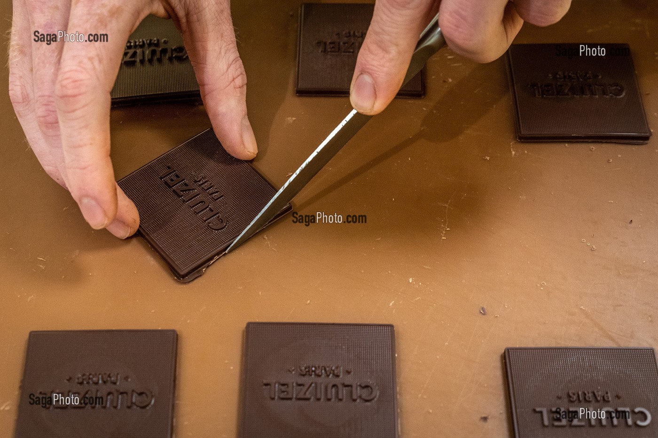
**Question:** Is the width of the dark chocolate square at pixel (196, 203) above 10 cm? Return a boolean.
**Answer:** false

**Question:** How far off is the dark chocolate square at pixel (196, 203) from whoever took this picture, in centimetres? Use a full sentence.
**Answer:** From where the picture was taken, the dark chocolate square at pixel (196, 203) is about 37.8 cm away.

